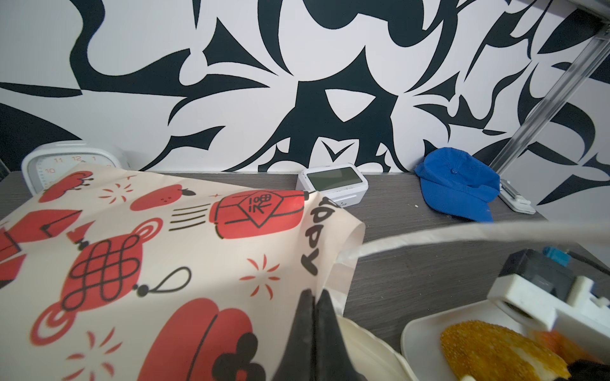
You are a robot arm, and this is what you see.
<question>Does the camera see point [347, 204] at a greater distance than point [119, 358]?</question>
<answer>Yes</answer>
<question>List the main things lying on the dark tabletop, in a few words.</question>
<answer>Red-patterned cream sheet, clock, small device with a screen, cap, dishes, breaded-looking food</answer>
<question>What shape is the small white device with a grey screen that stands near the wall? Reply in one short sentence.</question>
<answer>It is a rectangular block with rounded edges.</answer>
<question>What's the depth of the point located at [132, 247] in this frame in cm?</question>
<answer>13.3 cm</answer>
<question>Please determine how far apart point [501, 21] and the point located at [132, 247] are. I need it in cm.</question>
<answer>68.1 cm</answer>
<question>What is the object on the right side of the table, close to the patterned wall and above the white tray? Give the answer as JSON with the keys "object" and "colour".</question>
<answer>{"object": "cap", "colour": "blue"}</answer>
